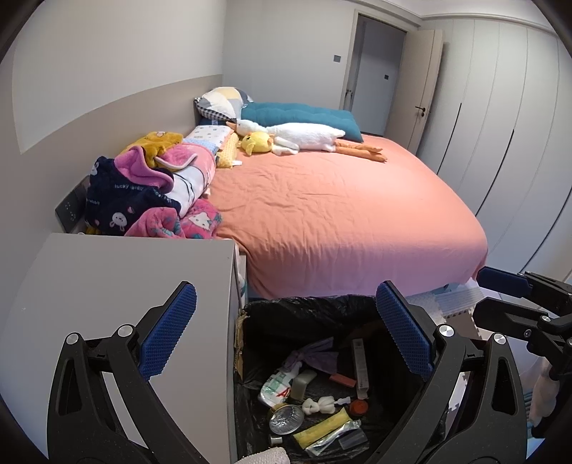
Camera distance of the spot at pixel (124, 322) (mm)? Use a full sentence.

The spot at pixel (124, 322) lies at roughly 226 mm from the camera.

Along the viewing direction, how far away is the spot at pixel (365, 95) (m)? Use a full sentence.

The spot at pixel (365, 95) appears at a camera distance of 3.43 m.

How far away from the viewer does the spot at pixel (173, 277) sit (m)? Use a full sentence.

The spot at pixel (173, 277) lies at roughly 0.30 m from the camera.

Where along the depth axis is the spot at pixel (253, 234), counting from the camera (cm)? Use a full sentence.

Looking through the camera, the spot at pixel (253, 234) is about 81 cm away.

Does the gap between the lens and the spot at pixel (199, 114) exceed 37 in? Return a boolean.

True

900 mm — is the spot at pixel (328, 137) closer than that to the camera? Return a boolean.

False

